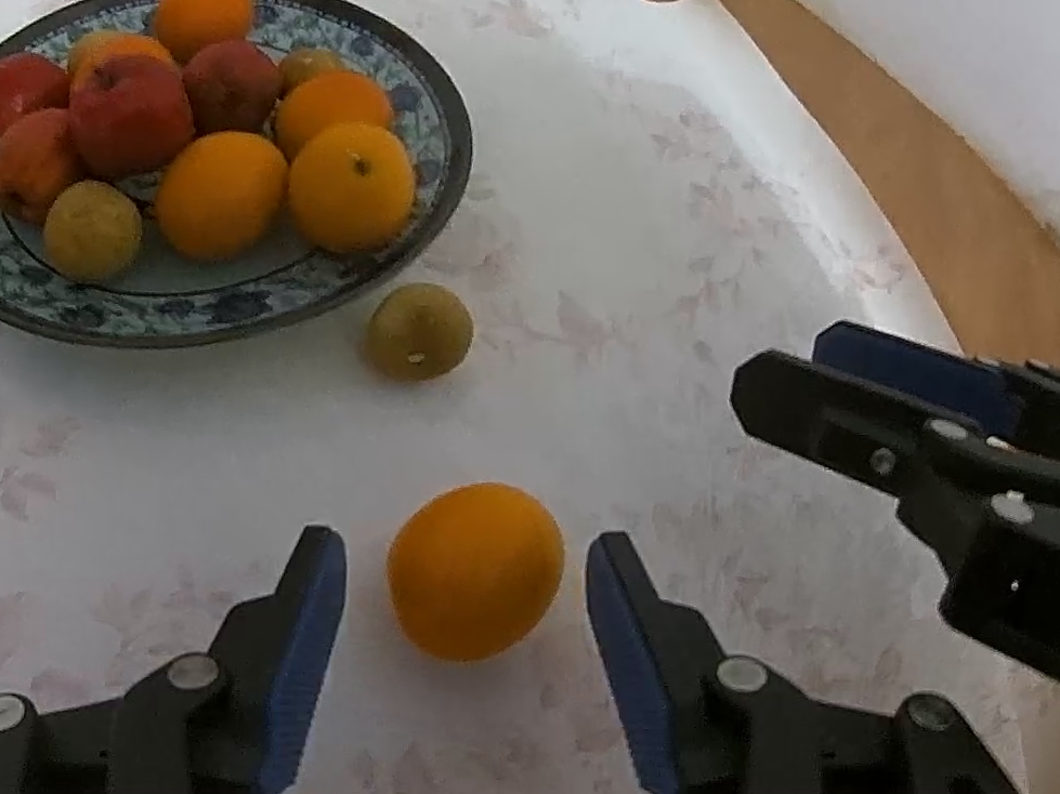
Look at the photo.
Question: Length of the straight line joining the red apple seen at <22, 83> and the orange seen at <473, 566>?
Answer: approximately 18.1 cm

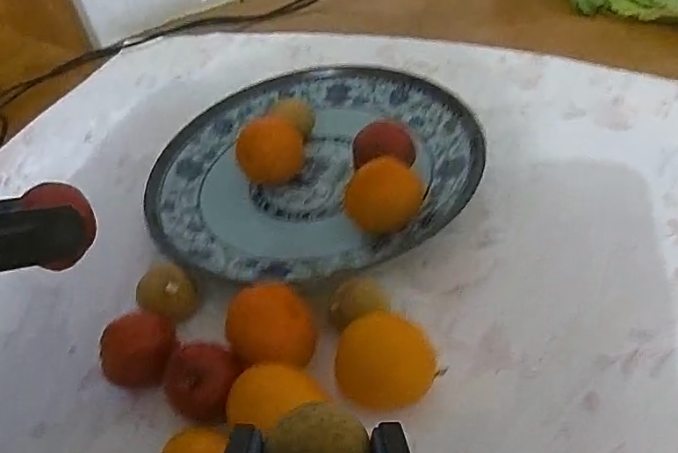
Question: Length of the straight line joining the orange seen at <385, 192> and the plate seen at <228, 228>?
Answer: approximately 8.4 cm

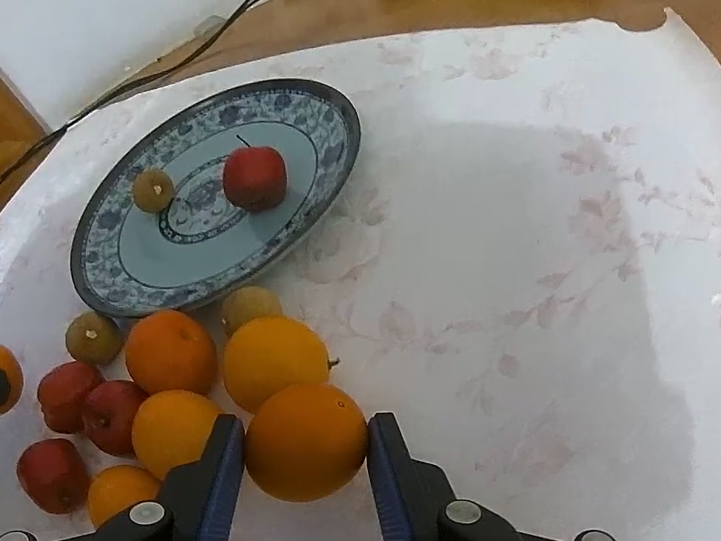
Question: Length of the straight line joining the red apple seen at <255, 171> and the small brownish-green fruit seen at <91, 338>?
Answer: approximately 10.7 cm

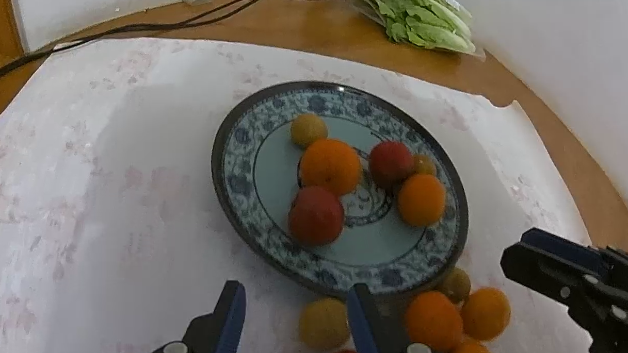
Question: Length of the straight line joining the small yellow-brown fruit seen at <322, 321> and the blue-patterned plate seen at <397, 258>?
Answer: approximately 7.0 cm

